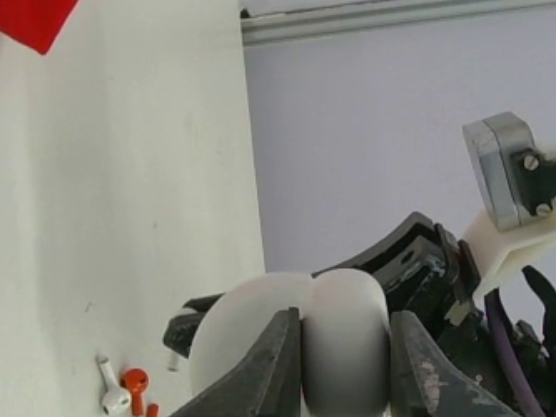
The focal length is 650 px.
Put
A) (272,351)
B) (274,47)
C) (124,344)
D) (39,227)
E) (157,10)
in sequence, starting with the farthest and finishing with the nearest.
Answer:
1. (274,47)
2. (157,10)
3. (124,344)
4. (39,227)
5. (272,351)

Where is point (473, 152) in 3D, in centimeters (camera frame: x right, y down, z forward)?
(7.7, -2.2, 25.2)

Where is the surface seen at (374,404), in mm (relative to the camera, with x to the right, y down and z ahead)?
(21, 42, 137)

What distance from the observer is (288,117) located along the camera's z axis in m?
0.950

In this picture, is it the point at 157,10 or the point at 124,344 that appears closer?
the point at 124,344

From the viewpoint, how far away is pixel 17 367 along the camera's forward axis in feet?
0.969

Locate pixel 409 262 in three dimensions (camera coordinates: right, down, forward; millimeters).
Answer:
(52, 21, 252)

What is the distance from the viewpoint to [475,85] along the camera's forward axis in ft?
2.987

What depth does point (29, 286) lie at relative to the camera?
1.029 feet

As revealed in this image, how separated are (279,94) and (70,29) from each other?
0.580 meters

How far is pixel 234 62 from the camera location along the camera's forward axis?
0.846 metres

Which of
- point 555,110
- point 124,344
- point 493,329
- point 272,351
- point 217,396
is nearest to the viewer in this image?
point 217,396

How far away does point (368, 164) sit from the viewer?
922 millimetres

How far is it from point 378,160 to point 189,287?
0.451m

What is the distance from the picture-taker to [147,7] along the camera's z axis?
0.533m

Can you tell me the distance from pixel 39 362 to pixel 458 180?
699 millimetres

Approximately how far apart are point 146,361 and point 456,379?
1.188 feet

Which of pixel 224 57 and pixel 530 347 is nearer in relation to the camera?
pixel 530 347

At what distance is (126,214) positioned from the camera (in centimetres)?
43.6

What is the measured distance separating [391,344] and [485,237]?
0.145 m

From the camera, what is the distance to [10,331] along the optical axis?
295 mm

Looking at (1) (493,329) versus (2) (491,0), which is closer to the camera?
(1) (493,329)

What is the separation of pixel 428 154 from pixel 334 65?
0.186m
